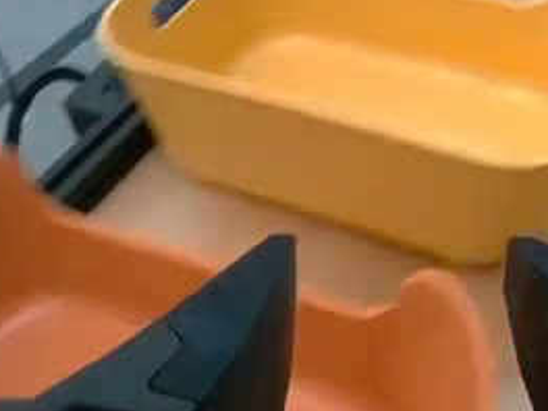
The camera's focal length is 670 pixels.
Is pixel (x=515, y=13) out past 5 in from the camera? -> yes
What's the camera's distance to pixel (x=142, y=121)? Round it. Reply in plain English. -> Looking through the camera, pixel (x=142, y=121) is about 13 in away.
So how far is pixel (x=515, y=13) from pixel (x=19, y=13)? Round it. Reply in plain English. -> Pixel (x=515, y=13) and pixel (x=19, y=13) are 76 in apart.
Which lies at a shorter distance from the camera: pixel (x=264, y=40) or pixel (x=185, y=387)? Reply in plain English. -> Weighing pixel (x=264, y=40) against pixel (x=185, y=387) for camera distance, the nearer is pixel (x=185, y=387).
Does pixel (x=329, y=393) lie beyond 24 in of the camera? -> no
